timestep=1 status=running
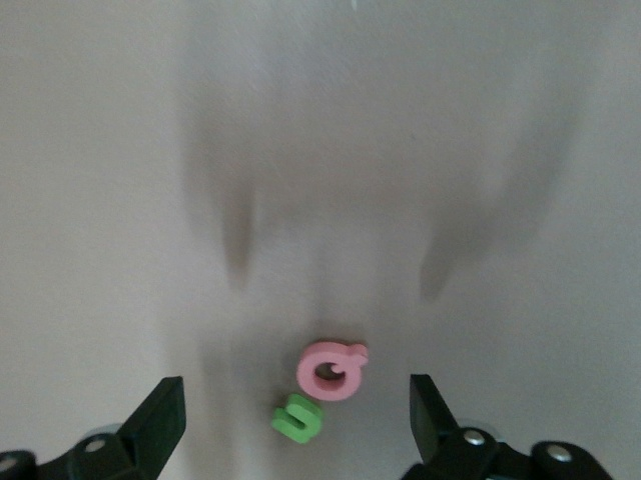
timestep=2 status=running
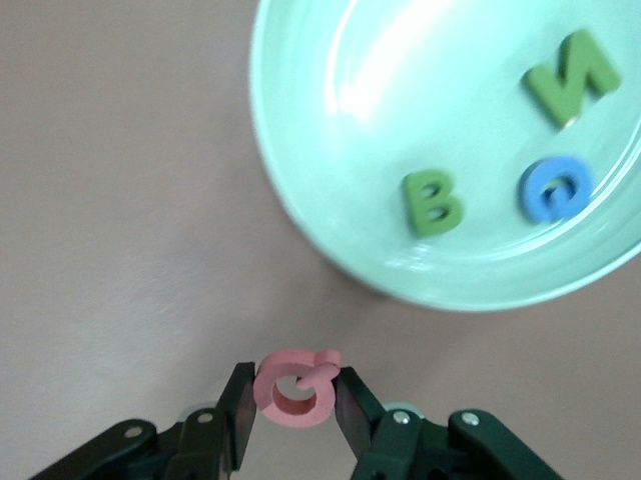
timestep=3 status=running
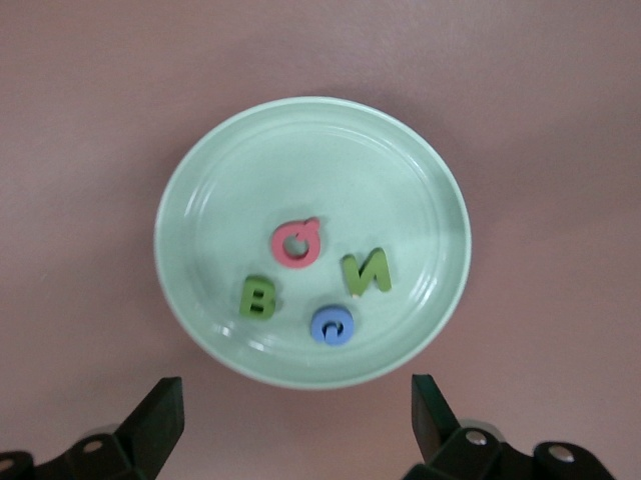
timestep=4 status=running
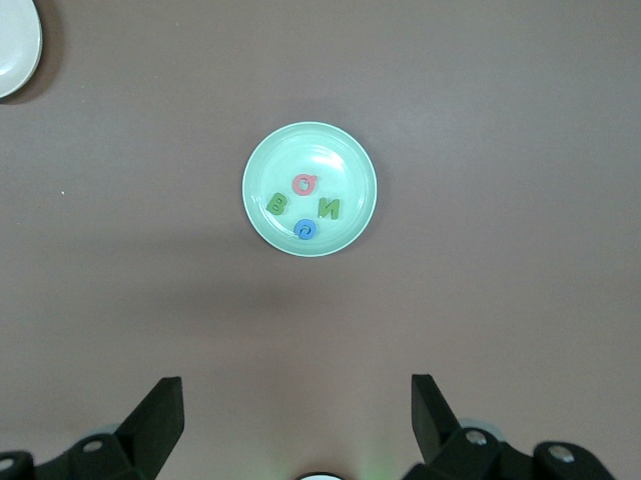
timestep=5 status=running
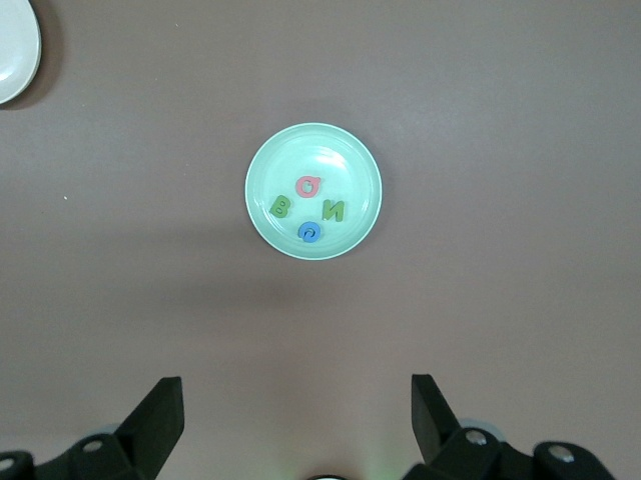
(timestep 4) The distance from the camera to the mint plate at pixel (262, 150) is 0.567 m.
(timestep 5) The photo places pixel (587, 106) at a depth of 0.547 m.
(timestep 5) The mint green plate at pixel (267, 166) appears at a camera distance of 0.570 m.
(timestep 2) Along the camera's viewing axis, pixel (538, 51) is 0.171 m out.
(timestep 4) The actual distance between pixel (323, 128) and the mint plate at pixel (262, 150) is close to 0.093 m.
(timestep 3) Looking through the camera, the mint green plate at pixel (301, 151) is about 0.237 m away.
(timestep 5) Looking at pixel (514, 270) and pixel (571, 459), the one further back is pixel (514, 270).
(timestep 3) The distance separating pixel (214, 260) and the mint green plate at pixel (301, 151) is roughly 0.095 m.
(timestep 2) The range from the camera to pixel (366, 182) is 0.187 m.
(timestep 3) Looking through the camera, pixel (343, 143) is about 0.234 m away.
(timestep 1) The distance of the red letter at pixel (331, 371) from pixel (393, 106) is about 0.140 m.
